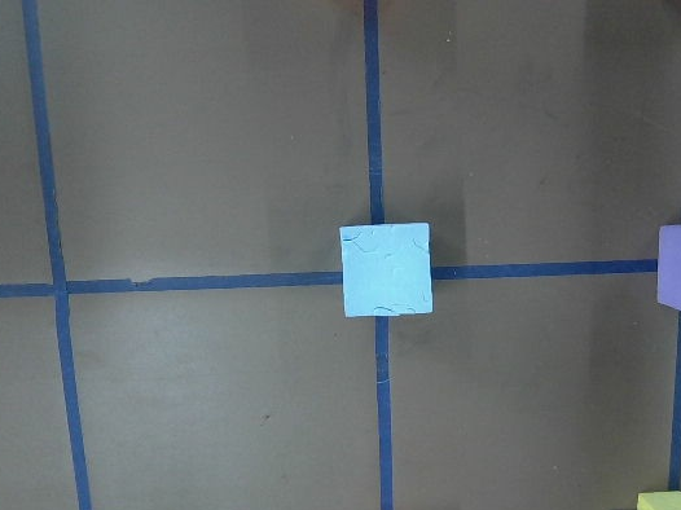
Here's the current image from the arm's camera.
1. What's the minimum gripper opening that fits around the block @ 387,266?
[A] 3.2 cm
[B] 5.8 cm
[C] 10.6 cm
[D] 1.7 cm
[B]
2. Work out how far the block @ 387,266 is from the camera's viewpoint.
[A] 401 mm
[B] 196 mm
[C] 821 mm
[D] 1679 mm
[A]
